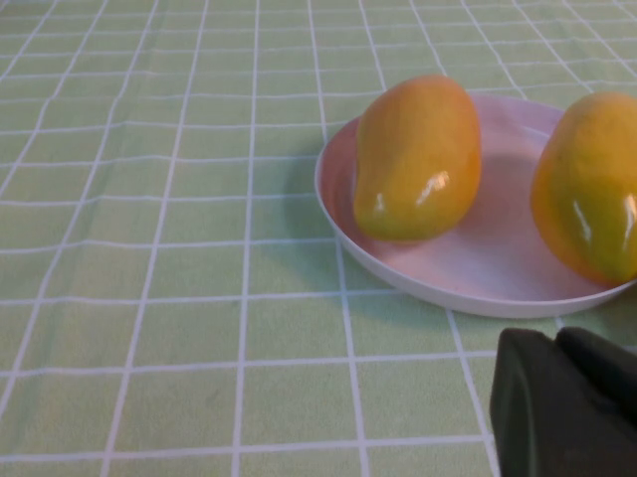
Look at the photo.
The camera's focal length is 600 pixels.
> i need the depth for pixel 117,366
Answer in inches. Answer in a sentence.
The z-distance from the camera to pixel 117,366 is 10.2 inches.
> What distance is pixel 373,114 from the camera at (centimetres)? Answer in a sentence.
The estimated depth of pixel 373,114 from the camera is 31.7 centimetres.
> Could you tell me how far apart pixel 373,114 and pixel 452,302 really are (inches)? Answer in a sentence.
Pixel 373,114 and pixel 452,302 sit about 4.4 inches from each other.
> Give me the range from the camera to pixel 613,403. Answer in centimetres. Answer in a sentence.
Seen from the camera, pixel 613,403 lies at a depth of 8.3 centimetres.
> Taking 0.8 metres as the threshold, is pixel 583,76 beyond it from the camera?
No
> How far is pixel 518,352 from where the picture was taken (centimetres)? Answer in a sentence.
In this image, the depth of pixel 518,352 is roughly 9.9 centimetres.
